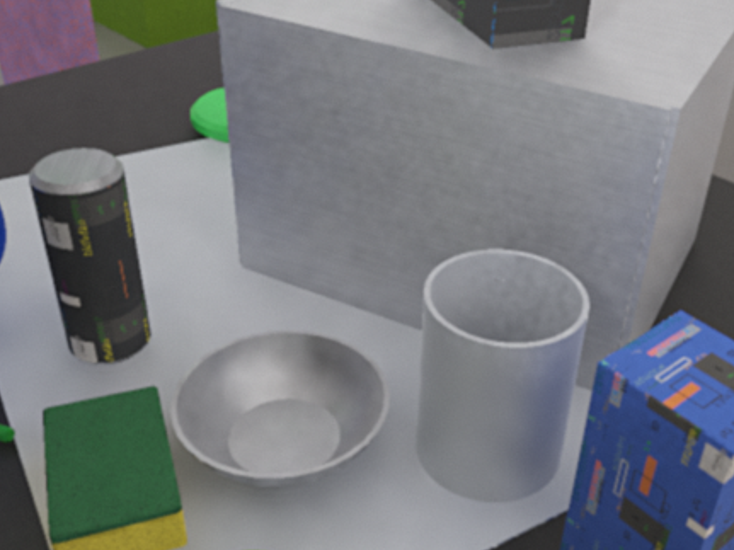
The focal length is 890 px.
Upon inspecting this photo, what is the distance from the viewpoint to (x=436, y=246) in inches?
22.87

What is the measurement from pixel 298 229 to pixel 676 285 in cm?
29.5

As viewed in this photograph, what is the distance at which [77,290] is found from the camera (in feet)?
1.829

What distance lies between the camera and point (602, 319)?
0.542 meters

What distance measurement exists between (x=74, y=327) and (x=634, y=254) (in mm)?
350

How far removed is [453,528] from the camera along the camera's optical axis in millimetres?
483

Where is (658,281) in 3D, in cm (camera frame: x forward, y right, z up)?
(58.9, 19.7, -0.5)

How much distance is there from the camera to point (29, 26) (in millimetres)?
2045

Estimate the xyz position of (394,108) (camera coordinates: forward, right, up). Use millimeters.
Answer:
(544, 17, 102)

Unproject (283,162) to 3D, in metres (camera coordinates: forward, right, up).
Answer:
(0.614, -0.057, 0.077)

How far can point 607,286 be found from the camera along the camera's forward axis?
1.734 ft

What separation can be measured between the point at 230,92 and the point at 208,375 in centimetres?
19.3

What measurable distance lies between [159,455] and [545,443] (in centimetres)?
20.9

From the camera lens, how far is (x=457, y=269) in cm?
50.1

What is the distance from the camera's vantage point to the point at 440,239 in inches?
22.70

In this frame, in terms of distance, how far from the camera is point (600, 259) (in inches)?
20.53
